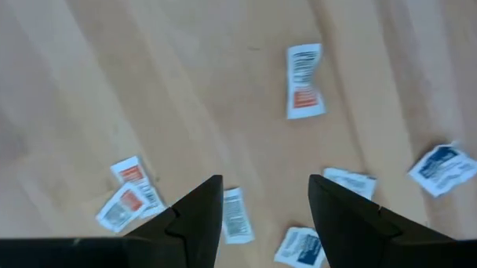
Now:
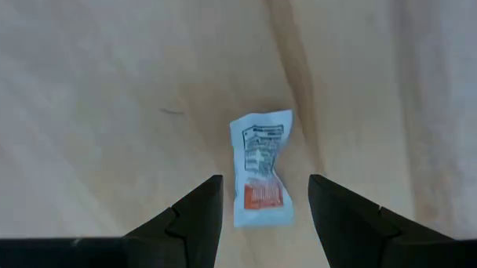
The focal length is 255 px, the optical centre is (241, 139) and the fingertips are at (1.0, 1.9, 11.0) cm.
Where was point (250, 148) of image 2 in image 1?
[296, 67]
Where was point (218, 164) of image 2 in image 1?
[278, 82]
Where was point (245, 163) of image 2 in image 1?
[293, 77]
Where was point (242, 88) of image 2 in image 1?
[292, 31]
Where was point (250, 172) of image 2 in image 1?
[297, 83]
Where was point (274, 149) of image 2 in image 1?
[311, 66]
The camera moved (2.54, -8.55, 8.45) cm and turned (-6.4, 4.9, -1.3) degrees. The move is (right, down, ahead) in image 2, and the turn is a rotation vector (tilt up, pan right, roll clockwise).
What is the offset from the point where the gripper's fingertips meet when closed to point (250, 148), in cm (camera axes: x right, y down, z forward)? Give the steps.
Match in image 1: (296, 67)
Lens distortion: small
Without the rotation = (296, 67) rotated by (6.4, -4.9, 1.3) degrees = (277, 38)
Disparity in y = 38 - 148 = -110 px
Pixels from centre = 38 - 139 = -101 px
Depth = (focal length * move down - pixels from centre * move ahead) / disparity = (255 * (-8.55) - (-101) * 8.45) / (-110) = (-2180.25 - (-853.45)) / (-110) = -1326.8 / (-110) = 12.1 cm
Right of the camera = (x - centre x) * depth / focal length = (250 - 241) * 12.1 / 255 = 0.4 cm
Down from the camera = (y - centre y) * depth / focal length = (148 - 139) * 12.1 / 255 = 0.4 cm
Offset = (right, down, depth) - fingertips = (0.4, 0.4, 12.1) - (1.0, 1.9, 11.0) = (-0.6, -1.5, 1.1) cm
Between the fingers? no
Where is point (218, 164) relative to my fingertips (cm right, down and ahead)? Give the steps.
Match in image 1: (278, 82)
Lens distortion: small
Without the rotation = (278, 82) rotated by (6.4, -4.9, 1.3) degrees = (258, 52)
Disparity in y = 52 - 164 = -112 px
Pixels from centre = 52 - 139 = -87 px
Depth = (focal length * move down - pixels from centre * move ahead) / disparity = (255 * (-8.55) - (-87) * 8.45) / (-112) = (-2180.25 - (-735.15)) / (-112) = -1445.1 / (-112) = 12.9 cm
Right of the camera = (x - centre x) * depth / focal length = (218 - 241) * 12.9 / 255 = -1.2 cm
Down from the camera = (y - centre y) * depth / focal length = (164 - 139) * 12.9 / 255 = 1.3 cm
Offset = (right, down, depth) - fingertips = (-1.2, 1.3, 12.9) - (1.0, 1.9, 11.0) = (-2.2, -0.6, 1.9) cm
Between the fingers? no
